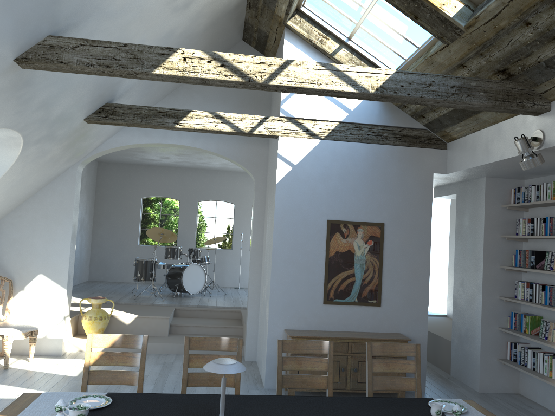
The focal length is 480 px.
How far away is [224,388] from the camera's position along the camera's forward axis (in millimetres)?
2803

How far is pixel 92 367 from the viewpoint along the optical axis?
627cm

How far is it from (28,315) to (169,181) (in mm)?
5883

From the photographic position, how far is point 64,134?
5.73m

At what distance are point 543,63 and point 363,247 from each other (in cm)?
291

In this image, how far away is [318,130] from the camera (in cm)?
607

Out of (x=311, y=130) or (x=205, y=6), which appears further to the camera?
(x=311, y=130)

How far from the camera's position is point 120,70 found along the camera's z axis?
3.86 meters

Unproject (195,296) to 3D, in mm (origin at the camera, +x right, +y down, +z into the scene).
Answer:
(-1690, 1836, 9958)

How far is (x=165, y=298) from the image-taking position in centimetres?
947

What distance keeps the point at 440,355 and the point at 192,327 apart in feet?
12.9

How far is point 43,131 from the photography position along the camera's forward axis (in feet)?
17.3

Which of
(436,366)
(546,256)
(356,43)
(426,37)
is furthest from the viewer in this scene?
(436,366)

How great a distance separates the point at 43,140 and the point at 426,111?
4502 millimetres

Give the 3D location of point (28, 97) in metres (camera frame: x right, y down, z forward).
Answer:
(-2.29, -1.02, 4.41)

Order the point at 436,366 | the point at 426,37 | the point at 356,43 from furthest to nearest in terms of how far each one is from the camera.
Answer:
the point at 436,366
the point at 356,43
the point at 426,37

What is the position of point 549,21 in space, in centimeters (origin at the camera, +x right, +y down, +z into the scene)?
(199, -137, 352)

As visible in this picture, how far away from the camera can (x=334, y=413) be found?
9.96ft

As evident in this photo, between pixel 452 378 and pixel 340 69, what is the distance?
4.84m

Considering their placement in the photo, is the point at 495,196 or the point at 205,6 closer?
the point at 205,6

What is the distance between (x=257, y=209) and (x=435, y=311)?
4.78 metres

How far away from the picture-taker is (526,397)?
602cm

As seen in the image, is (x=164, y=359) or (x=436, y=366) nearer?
(x=164, y=359)
